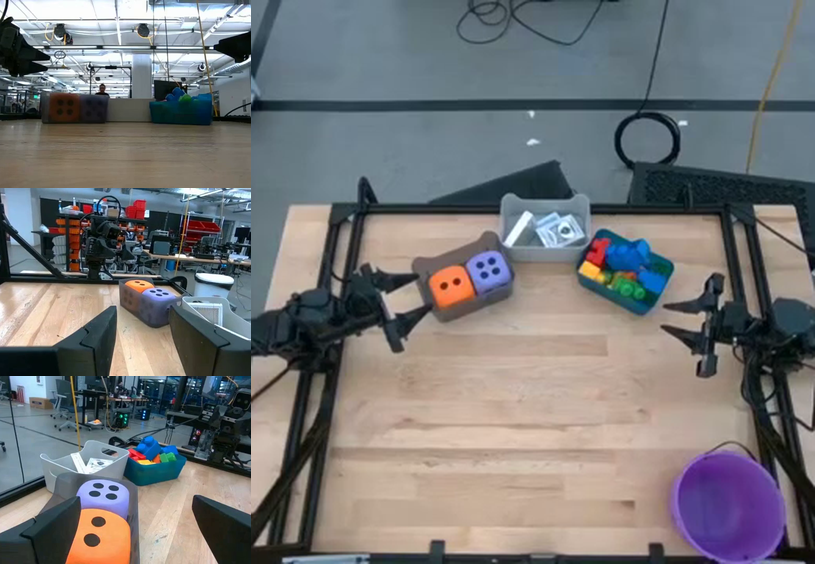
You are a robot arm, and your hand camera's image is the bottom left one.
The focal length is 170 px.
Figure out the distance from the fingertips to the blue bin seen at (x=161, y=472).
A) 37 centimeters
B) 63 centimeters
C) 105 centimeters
A

